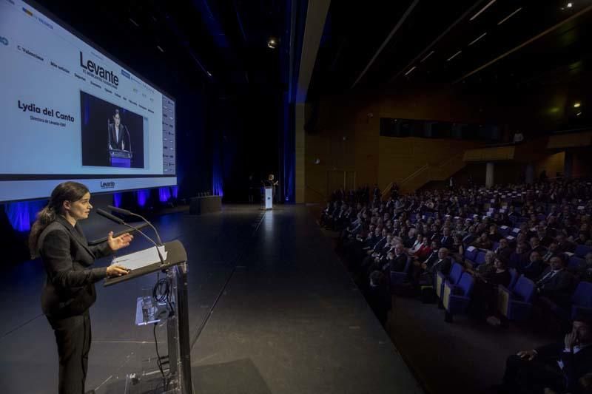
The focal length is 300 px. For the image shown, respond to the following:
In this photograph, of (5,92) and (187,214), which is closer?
(5,92)

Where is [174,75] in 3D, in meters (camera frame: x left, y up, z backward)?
(3.71, 3.72, -9.04)

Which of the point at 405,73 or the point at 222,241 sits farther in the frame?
the point at 405,73

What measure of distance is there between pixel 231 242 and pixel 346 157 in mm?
10223

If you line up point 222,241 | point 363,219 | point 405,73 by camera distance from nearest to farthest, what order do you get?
point 222,241 → point 363,219 → point 405,73

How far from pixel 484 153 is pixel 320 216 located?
9.79 m

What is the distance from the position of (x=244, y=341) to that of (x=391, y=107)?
14620 mm

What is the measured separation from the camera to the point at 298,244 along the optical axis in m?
4.93

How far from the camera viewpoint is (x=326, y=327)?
7.26 feet

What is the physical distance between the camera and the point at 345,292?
2.89 meters

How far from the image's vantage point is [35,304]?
259 centimetres

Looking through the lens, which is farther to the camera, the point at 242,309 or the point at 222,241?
the point at 222,241

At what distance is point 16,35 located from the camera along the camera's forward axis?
10.1 ft

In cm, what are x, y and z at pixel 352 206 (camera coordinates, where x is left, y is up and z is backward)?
(-182, -31, -952)

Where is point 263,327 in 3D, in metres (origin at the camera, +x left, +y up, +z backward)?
(0.24, -0.98, -2.24)

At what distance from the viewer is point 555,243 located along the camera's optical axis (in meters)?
4.16

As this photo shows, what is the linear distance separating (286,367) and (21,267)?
383cm

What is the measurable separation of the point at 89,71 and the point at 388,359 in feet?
16.8

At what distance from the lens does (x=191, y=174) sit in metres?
11.1

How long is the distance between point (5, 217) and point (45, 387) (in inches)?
136

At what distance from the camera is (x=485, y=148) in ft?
49.8

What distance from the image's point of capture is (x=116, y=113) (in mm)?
5004

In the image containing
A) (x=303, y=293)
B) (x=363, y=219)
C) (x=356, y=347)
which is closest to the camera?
(x=356, y=347)
